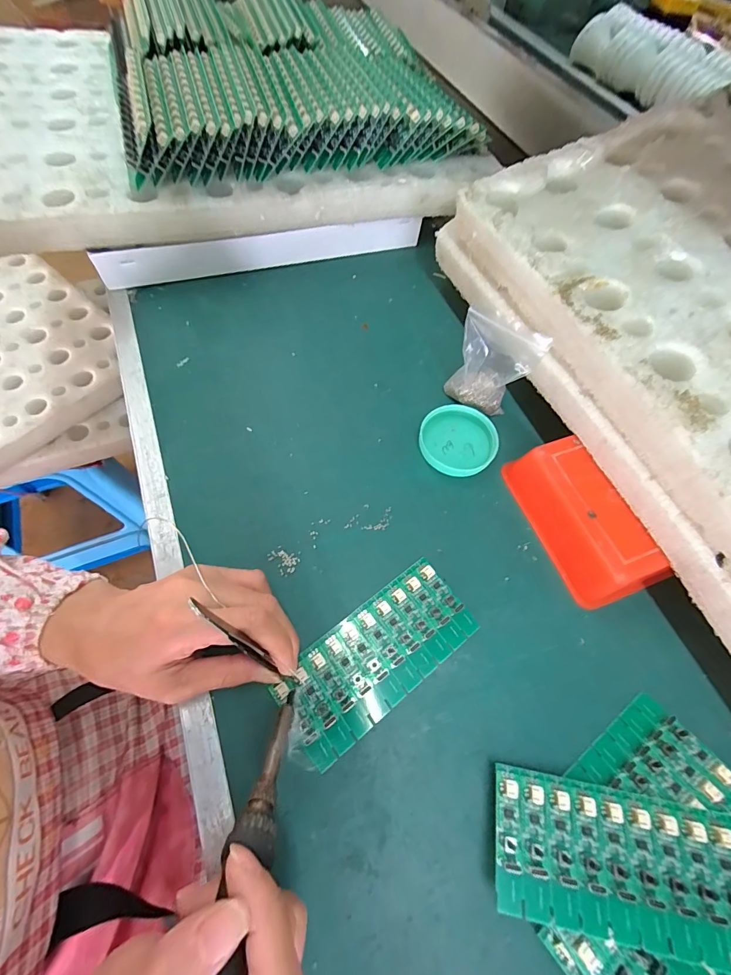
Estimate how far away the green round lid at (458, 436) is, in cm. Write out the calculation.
Edge pixels: (418, 441), (499, 441)
Actual size ≈ 7.2 cm
Apparent size = 499 - 418 = 81 px
Focal length ≈ 390 px
Distance = focal length * actual size / apparent size = 390 * 7.2 / 81 = 34.7 cm
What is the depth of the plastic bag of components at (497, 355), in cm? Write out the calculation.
Edge pixels: (519, 323), (487, 415)
Actual size ≈ 8.3 cm
Apparent size = sqrt((519 - 487)^2 + (415 - 323)^2) = 97 px
Distance = focal length * actual size / apparent size = 390 * 8.3 / 97 = 33.4 cm
